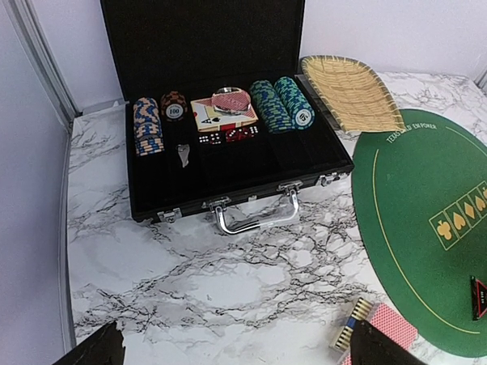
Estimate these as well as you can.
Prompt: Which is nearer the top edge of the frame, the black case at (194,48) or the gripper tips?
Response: The black case at (194,48) is closer to the top edge than the gripper tips.

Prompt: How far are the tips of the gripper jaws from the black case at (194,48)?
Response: About 15.2 inches from the black case at (194,48).

